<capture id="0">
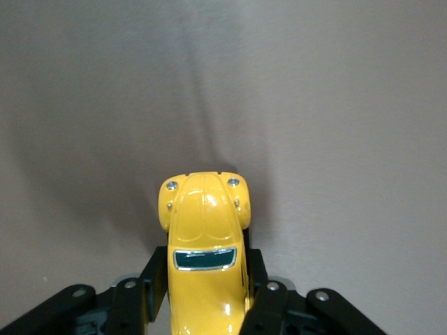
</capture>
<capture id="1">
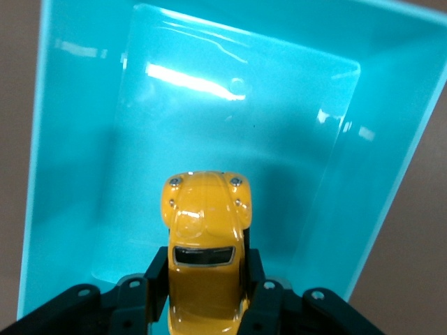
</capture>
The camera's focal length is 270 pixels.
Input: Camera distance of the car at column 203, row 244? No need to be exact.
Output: 124 millimeters
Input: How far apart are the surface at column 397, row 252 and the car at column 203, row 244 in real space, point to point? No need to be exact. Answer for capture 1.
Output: 264 millimeters
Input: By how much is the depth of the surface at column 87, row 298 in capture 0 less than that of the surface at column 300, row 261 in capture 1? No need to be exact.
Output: 180 millimeters
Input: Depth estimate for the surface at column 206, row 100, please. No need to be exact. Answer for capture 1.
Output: 264 millimeters
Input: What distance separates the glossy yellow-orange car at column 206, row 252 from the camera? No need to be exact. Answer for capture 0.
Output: 121 millimeters
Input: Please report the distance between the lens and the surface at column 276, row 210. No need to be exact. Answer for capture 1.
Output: 286 millimeters
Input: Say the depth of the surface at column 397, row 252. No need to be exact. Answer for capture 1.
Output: 291 millimeters
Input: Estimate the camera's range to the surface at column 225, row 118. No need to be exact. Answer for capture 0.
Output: 147 millimeters
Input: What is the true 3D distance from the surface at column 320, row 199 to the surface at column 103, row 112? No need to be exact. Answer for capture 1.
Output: 224 millimeters
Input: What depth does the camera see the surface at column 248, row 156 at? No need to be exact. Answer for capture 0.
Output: 150 millimeters
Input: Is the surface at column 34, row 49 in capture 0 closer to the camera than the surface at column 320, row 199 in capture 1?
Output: yep
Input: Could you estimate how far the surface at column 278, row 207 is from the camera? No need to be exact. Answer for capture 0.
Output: 154 millimeters
